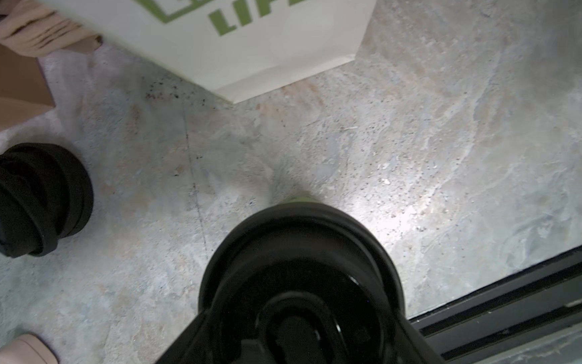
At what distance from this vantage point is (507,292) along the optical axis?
193 mm

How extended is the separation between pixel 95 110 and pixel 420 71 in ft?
0.960

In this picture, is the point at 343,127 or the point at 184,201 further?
the point at 184,201

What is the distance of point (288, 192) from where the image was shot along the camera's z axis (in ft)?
0.675

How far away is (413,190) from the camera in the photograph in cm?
19.2

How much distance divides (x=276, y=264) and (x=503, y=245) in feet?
0.718

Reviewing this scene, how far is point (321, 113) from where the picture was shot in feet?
0.638

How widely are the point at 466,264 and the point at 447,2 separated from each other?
201mm

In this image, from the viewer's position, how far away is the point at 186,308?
23.1 centimetres

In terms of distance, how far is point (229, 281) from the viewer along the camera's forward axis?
81 millimetres

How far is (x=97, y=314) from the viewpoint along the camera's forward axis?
245 mm

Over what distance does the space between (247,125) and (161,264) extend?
15.7 centimetres

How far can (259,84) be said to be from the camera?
176 mm

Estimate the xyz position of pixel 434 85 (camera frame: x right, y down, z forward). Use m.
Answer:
(0.116, -0.073, 0.181)

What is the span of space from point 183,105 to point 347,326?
20.8 cm

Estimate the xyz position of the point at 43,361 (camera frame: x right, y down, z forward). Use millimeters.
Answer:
(-270, 182, 245)

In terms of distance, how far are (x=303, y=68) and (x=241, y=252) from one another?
134mm

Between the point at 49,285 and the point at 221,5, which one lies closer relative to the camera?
the point at 221,5

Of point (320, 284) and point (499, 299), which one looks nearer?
point (320, 284)

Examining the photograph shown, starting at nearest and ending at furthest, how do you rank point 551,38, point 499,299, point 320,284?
point 320,284 → point 551,38 → point 499,299

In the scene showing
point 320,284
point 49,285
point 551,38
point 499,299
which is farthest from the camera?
point 49,285

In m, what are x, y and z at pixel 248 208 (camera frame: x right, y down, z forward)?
(-0.040, 0.024, 0.212)

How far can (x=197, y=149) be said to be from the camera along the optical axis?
0.693 feet
